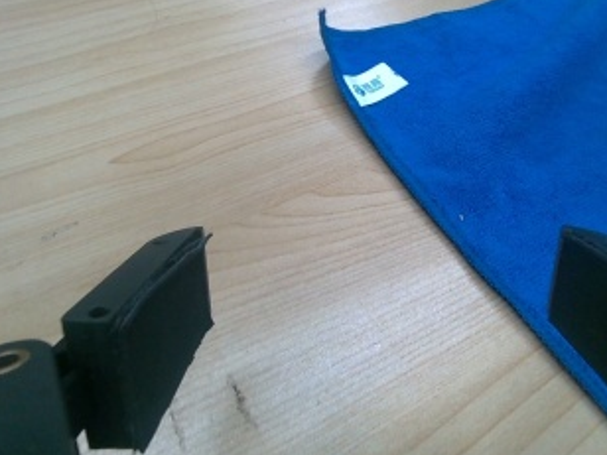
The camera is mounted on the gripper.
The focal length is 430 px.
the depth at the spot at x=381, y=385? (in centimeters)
14.7 cm
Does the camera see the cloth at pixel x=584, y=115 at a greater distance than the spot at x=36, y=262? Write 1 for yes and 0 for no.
1
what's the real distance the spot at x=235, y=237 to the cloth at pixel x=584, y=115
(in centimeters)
19.5 cm
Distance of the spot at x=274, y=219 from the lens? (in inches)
7.1 in
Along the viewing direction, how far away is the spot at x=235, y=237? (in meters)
0.176 m
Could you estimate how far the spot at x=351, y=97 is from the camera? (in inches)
8.3 in
